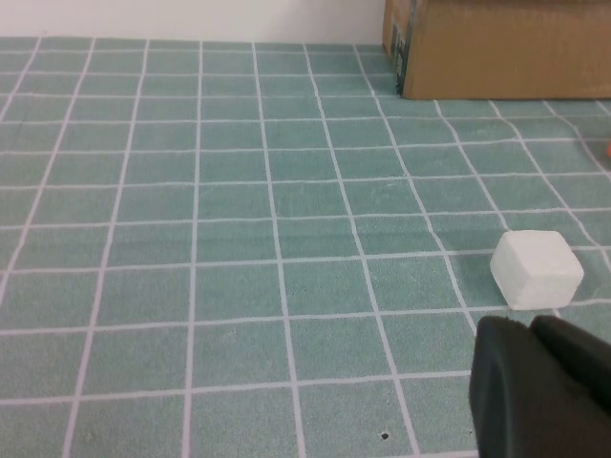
From where the picture was taken, the white block at (x=537, y=270) is about 0.291 meters away.
The spot at (x=510, y=443) sits 0.065 meters from the camera.
Depth-wise, of the spot at (x=550, y=283) and the spot at (x=563, y=55), the nearer is the spot at (x=550, y=283).
The depth at the spot at (x=297, y=385) is 0.267 meters.
In this image, the depth of the spot at (x=495, y=265) is roughly 0.317 meters.
Seen from the camera, the spot at (x=523, y=96) lies at a depth of 0.466 meters.
